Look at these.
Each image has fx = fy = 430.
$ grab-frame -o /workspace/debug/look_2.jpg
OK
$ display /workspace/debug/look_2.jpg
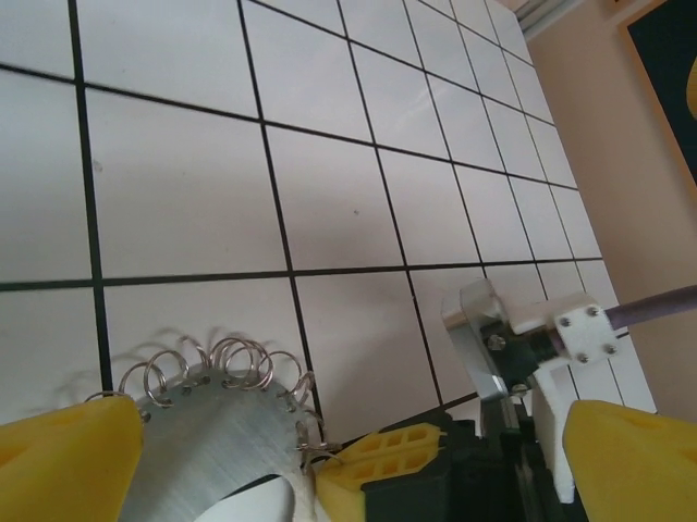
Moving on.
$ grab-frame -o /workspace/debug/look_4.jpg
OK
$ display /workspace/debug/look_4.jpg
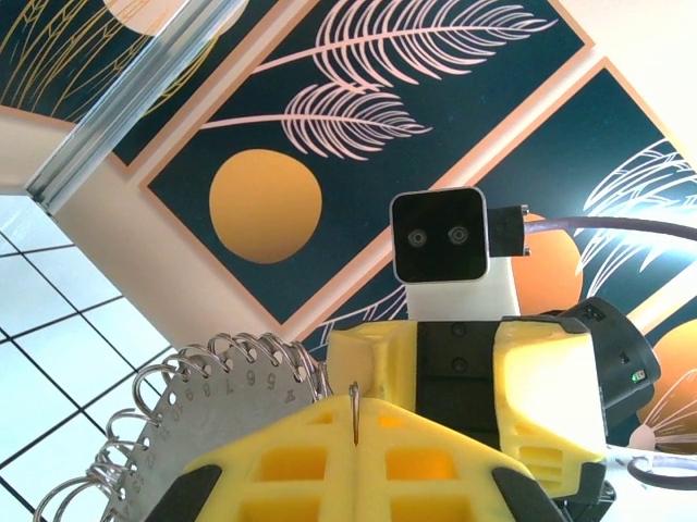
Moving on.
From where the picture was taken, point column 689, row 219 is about 627 mm away.
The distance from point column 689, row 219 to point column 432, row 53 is 450 mm.
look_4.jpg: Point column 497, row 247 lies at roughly 188 mm from the camera.
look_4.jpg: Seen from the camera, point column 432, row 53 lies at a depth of 619 mm.
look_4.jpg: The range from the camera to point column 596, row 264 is 649 mm.
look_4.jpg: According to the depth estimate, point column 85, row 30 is 510 mm from the camera.
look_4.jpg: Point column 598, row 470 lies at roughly 110 mm from the camera.
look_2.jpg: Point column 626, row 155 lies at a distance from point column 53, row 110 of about 691 mm.
